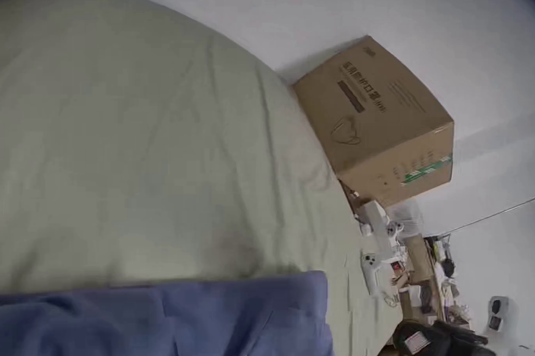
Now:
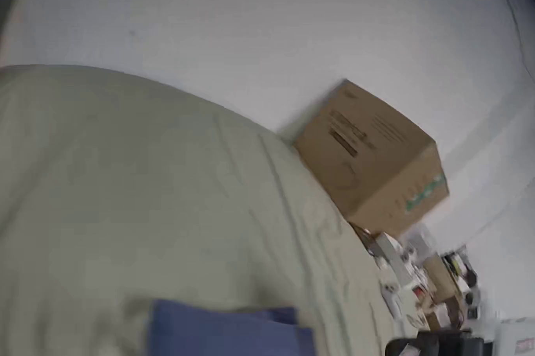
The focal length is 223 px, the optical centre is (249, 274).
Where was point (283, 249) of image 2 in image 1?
[255, 191]
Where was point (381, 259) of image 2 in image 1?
[366, 227]
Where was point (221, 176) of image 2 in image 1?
[195, 96]
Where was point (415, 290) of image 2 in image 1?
[394, 265]
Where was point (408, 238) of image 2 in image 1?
[396, 211]
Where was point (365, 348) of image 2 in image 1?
[333, 324]
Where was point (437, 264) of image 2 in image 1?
[418, 244]
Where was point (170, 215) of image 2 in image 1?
[110, 131]
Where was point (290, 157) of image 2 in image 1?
[287, 97]
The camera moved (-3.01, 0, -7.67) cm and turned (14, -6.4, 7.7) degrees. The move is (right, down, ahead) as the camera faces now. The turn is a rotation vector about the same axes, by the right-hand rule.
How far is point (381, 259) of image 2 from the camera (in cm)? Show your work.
In image 1: (366, 227)
Lens distortion: too large to triangulate
Depth ≈ 77.1 cm
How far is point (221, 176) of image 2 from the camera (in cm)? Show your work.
In image 1: (195, 96)
Lens distortion: too large to triangulate
Depth ≈ 43.7 cm
